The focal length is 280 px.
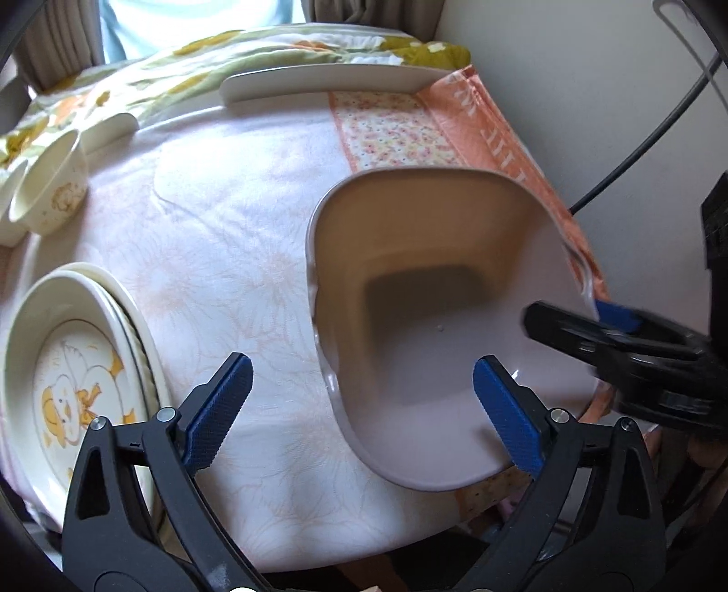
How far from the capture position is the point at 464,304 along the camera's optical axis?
177 mm

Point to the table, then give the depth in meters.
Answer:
[219, 237], 0.174 meters

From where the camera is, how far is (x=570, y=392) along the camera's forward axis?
0.111m

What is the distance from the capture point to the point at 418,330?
16.6 cm

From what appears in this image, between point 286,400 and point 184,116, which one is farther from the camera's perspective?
point 184,116

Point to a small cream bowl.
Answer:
(50, 187)

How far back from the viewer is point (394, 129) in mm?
246

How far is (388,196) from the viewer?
14.3cm

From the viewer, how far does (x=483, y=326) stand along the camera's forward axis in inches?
6.78

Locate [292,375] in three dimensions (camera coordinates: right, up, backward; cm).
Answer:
(-4.0, -5.4, -14.6)

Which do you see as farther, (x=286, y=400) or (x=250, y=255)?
(x=250, y=255)

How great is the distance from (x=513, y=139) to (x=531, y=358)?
7.42 inches

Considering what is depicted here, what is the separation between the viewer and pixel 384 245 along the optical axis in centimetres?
17.1

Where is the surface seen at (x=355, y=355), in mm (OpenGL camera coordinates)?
(-5, -42, -152)

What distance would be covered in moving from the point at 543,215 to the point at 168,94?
705 millimetres

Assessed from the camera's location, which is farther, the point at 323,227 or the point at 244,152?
the point at 244,152

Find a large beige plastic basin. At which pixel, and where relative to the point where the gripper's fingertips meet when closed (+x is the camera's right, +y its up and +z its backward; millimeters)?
[455,292], offset (61, 26, -49)

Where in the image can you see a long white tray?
(319, 80)

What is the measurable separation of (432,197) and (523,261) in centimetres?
7.6

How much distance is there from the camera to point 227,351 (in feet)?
0.476

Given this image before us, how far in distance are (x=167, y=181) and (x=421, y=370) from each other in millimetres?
244
